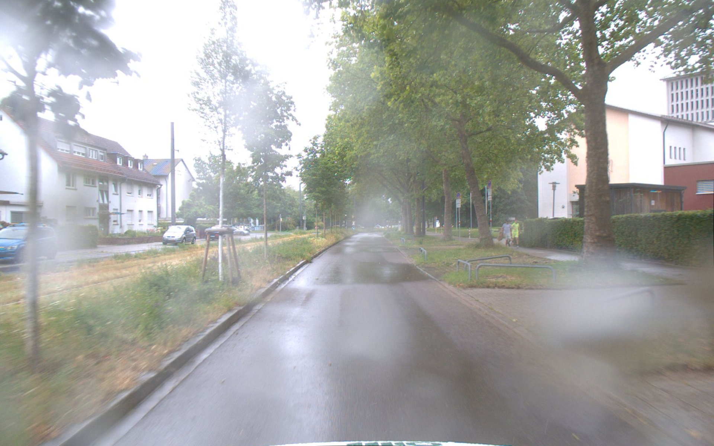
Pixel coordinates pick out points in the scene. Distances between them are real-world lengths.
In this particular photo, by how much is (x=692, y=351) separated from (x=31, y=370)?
6645 millimetres

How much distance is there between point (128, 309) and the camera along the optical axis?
9.08m

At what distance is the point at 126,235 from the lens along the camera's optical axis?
58.5 metres

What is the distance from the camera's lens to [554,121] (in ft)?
89.1

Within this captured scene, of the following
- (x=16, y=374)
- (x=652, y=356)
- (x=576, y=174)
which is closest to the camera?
(x=16, y=374)

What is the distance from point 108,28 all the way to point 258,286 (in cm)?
803

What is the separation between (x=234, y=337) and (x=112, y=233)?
55.1 metres

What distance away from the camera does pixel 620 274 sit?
14003 millimetres

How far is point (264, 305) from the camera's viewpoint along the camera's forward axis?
11.3 metres

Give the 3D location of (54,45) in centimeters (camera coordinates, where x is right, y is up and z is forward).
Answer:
(-296, 159, 576)

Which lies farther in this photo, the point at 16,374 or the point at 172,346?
the point at 172,346

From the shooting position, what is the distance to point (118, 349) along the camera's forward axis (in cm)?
667

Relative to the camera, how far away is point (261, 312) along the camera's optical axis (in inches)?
410

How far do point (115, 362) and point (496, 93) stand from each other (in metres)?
16.4

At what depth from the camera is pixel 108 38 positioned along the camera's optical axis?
5678 mm

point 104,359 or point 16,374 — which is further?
point 104,359

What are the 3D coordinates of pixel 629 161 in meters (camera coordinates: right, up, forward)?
(31.07, 6.41, 70.08)

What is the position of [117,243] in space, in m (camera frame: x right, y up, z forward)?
(-19.95, -1.87, 48.75)

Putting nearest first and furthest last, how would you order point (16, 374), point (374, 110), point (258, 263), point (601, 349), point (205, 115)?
point (16, 374)
point (601, 349)
point (205, 115)
point (258, 263)
point (374, 110)

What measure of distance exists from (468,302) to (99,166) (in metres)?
52.2

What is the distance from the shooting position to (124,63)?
563cm

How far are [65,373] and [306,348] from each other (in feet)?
9.01

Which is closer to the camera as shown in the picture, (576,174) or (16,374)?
(16,374)
